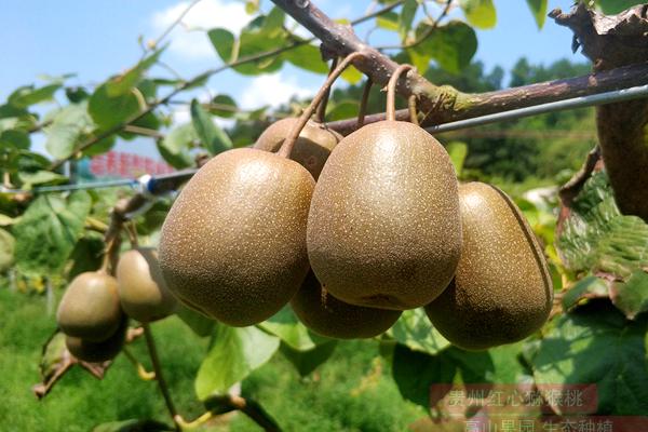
The estimated depth of the spot at pixel (373, 259) from the camera is 33.6 cm.
Along the camera's viewing axis, the kiwifruit stem at (313, 104) is 37.7 cm out.
The depth of the cluster of kiwifruit at (354, 237) is 33.9 cm.
